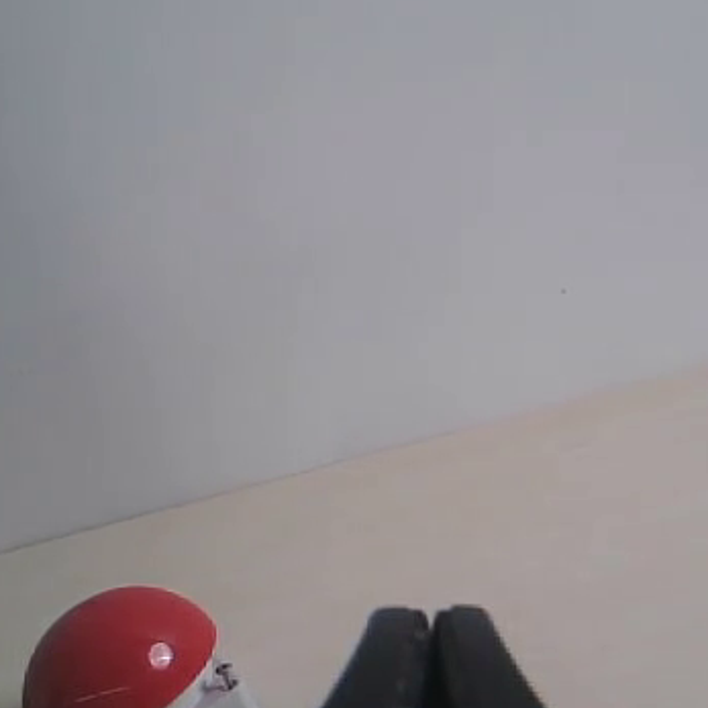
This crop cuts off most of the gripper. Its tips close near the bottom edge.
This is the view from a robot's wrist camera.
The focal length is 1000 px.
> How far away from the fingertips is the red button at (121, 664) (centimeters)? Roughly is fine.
36
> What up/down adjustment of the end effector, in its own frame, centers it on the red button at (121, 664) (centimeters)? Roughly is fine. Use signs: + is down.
19
